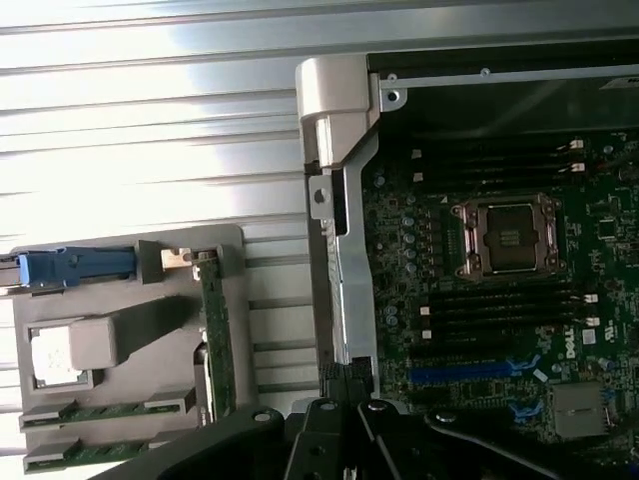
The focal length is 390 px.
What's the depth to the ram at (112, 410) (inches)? ~14 in
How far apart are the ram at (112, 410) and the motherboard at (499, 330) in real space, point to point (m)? ~0.35 m
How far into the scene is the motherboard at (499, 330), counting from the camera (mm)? ~352 mm
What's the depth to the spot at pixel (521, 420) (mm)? ~350 mm
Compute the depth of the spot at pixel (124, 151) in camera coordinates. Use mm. ~372 mm
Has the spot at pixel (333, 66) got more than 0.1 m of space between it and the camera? Yes
